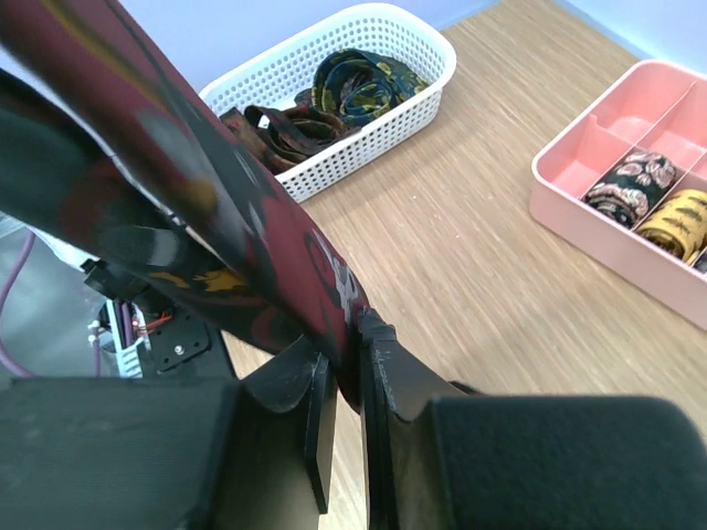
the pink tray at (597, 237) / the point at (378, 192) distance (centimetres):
27
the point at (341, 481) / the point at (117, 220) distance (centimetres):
42
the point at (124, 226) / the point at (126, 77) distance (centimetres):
3
